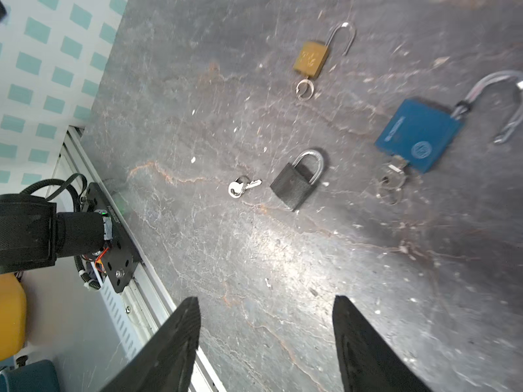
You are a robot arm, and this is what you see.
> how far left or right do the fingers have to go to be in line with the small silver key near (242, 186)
left 0.023 m
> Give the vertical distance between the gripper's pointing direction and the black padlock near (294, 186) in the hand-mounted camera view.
up 0.002 m
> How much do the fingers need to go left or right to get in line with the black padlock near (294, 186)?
right 0.026 m
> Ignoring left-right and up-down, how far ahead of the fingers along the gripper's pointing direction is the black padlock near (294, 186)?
0.109 m
